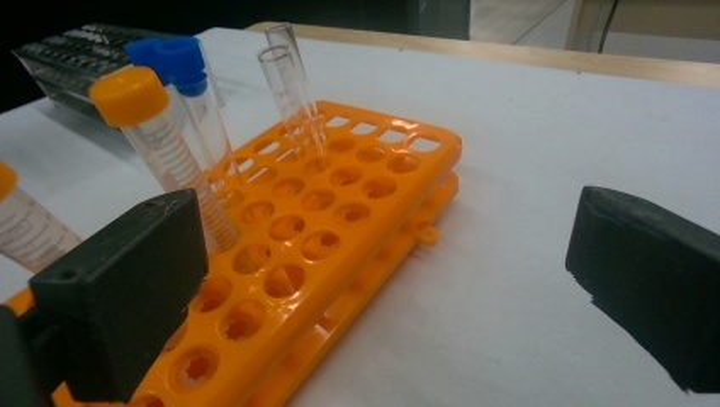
How far should the jaws open to grab the blue cap located at column 179, row 51? [millimeters] Digits only. 14
If you measured straight from the orange-capped tube located at column 38, row 239 to the orange rack located at column 333, row 221 with a ruler, what would you get? [millimeters] Digits only. 107
Along the viewing direction, how far away is the blue cap located at column 179, row 51? [millimeters] Digits only. 140
Check which of the orange-capped tube located at column 38, row 239 and the orange rack located at column 333, row 221 is farther from the camera. orange rack
